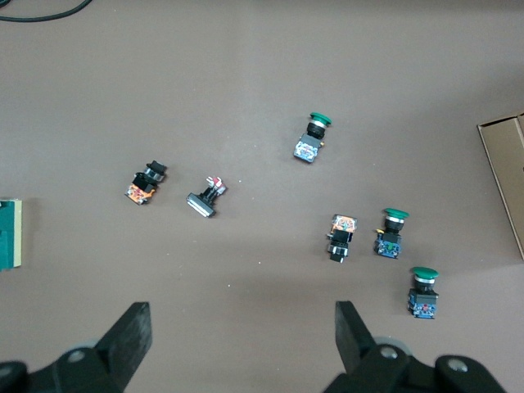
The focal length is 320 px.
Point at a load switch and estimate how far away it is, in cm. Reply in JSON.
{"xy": [9, 234], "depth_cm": 54.5}
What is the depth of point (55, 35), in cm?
56.9
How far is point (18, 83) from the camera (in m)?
0.57
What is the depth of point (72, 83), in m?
0.57
